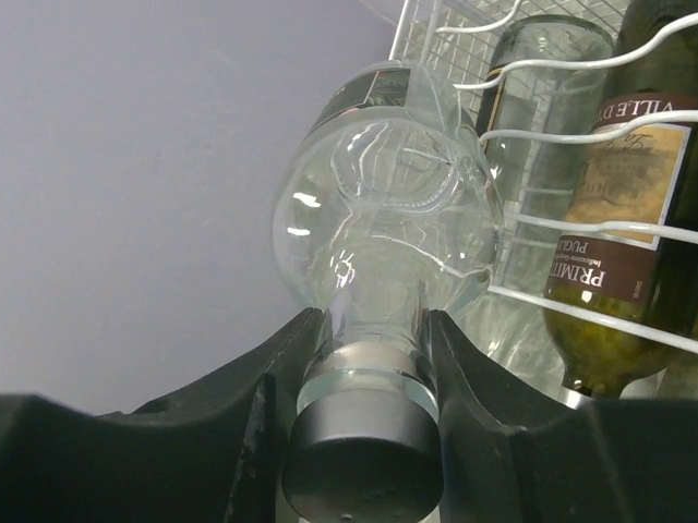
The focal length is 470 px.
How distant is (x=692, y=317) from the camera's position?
0.211 meters

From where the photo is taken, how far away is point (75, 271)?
63.6 centimetres

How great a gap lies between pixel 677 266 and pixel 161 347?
65.7 centimetres

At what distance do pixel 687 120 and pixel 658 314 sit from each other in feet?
0.294

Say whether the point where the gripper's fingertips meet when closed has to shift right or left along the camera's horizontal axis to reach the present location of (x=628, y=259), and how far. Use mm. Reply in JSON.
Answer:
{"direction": "right", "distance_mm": 122}

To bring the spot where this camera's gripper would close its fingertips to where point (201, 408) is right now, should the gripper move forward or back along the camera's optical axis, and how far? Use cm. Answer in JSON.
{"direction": "back", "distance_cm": 7.4}

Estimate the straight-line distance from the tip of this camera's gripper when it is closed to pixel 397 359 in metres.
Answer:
0.037

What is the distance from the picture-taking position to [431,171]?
0.160 metres

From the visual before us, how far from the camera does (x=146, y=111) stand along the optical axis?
62.1 cm

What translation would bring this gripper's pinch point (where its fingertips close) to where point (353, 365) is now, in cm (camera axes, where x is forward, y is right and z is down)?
(-4.0, -0.7, 0.6)

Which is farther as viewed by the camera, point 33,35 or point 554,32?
point 33,35

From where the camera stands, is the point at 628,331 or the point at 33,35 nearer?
the point at 628,331

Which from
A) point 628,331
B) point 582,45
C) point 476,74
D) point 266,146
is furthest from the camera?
point 266,146

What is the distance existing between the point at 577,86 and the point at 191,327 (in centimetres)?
60.1

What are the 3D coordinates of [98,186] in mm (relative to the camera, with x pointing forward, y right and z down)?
(622, -313, -94)

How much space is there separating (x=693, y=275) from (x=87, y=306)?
0.673 m

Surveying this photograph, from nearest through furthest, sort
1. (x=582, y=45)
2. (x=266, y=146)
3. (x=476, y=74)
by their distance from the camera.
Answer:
(x=582, y=45), (x=476, y=74), (x=266, y=146)

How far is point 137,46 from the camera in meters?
0.601

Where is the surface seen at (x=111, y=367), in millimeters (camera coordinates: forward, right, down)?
(680, -325, 146)

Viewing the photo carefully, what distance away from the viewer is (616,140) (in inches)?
8.70

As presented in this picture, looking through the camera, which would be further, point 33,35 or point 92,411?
point 92,411

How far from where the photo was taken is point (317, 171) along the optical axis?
16.1 cm

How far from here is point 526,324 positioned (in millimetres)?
349

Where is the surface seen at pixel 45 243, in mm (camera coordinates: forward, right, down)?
(616, -373, -22)

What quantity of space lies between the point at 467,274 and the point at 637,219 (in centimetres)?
10.6

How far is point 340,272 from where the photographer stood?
0.147m

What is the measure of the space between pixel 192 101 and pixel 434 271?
1.888 ft
